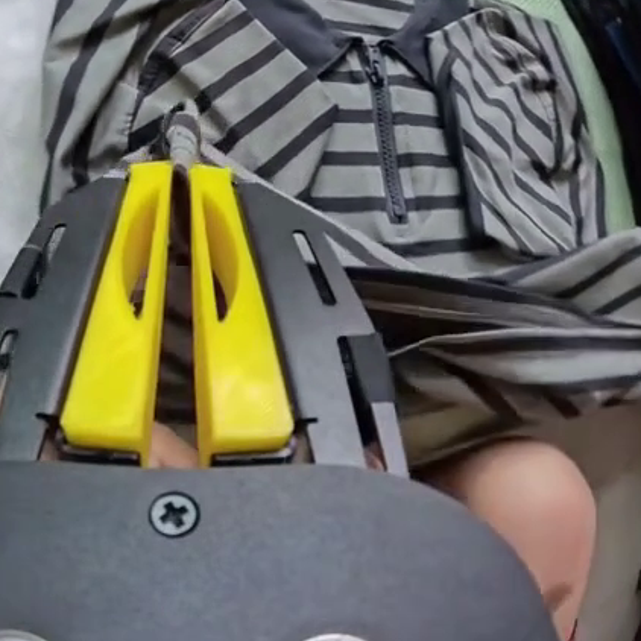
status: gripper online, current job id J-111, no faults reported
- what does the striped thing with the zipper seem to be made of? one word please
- fabric
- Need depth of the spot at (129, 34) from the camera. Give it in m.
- 0.240 m
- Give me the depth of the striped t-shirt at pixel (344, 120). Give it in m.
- 0.339 m
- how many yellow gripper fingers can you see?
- two of them
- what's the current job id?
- the current job id is J-111.
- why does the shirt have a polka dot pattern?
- it doesn't have polka dots, it's got stripes.
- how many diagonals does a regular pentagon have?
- five diagonals
